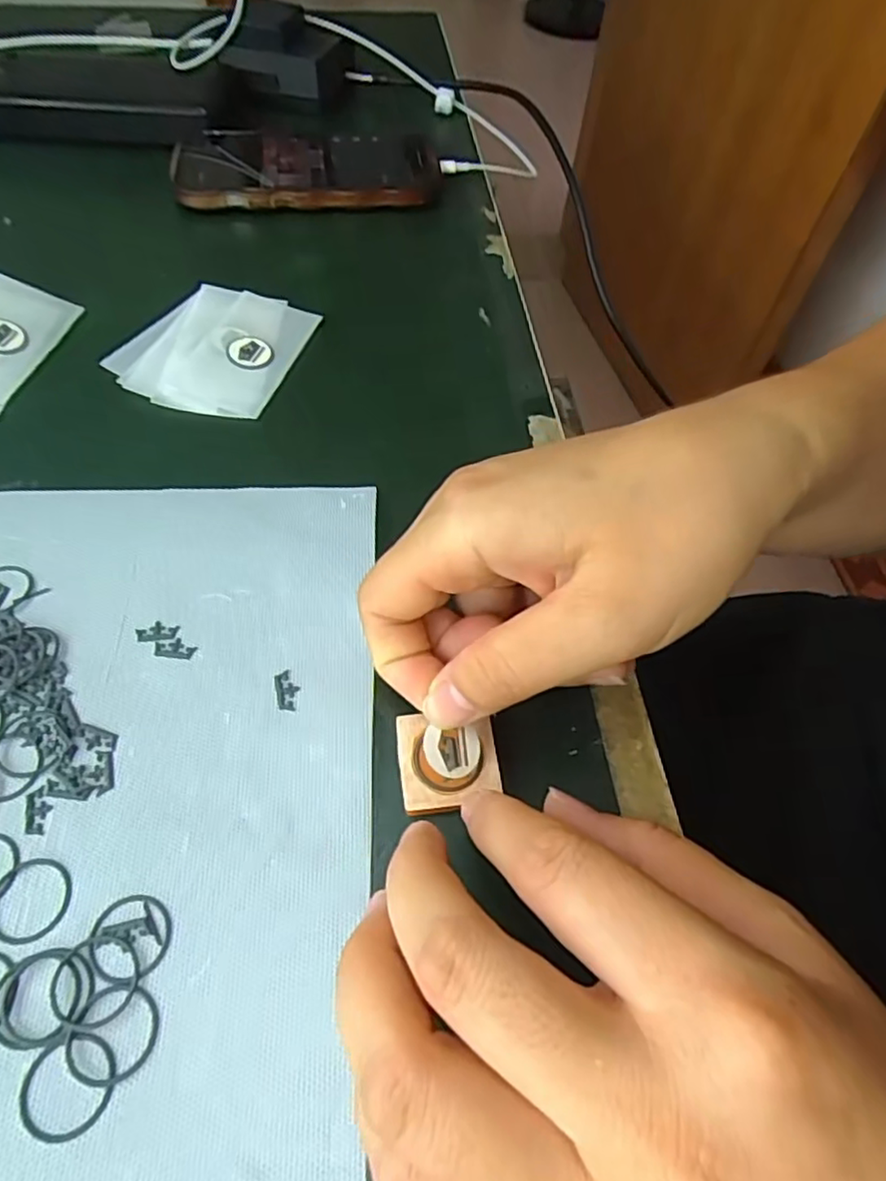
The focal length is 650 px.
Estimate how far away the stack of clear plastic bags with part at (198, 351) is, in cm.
29.9
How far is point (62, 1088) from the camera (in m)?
0.149
